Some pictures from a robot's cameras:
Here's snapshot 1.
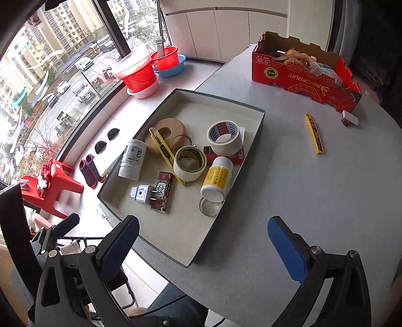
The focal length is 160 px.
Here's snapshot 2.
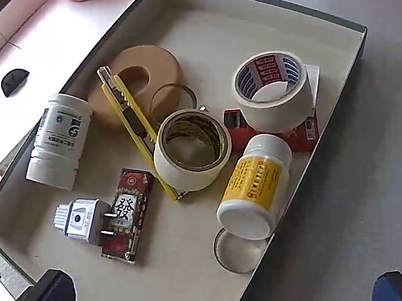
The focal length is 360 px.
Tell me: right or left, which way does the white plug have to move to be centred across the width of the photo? Right.
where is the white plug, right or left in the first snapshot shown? Left.
